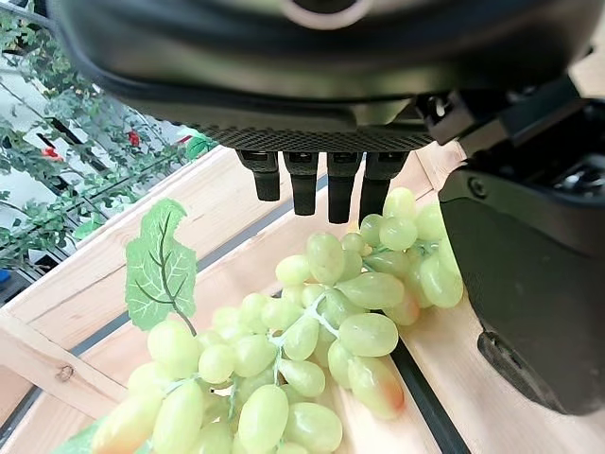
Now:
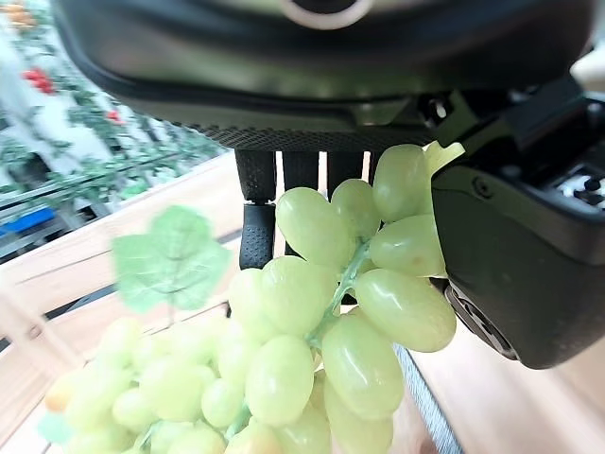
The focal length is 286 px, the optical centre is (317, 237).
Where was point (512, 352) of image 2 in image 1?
on the gripper
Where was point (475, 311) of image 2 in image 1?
on the gripper
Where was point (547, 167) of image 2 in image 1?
on the gripper
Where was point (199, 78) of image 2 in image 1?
on the gripper
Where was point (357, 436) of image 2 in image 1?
out of view
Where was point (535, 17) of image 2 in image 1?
on the gripper
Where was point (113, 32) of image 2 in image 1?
on the gripper
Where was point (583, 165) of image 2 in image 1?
on the gripper
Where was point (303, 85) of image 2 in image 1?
on the gripper
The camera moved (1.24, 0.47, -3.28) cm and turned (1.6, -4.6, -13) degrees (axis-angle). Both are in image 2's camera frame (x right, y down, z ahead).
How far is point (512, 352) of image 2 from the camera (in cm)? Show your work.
Same point in image 1: it moves with the camera, so can't triangulate
Depth by eye ≈ 7.6 cm
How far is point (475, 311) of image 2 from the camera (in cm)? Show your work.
Same point in image 1: it moves with the camera, so can't triangulate
Depth by eye ≈ 8.2 cm
